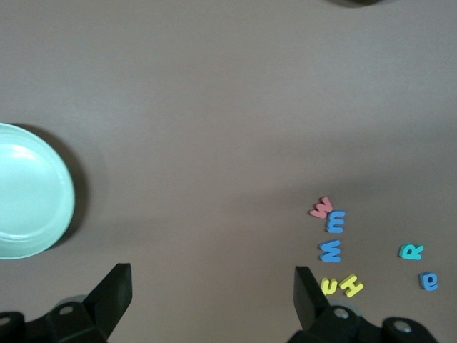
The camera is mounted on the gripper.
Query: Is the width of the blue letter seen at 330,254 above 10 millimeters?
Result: Yep.
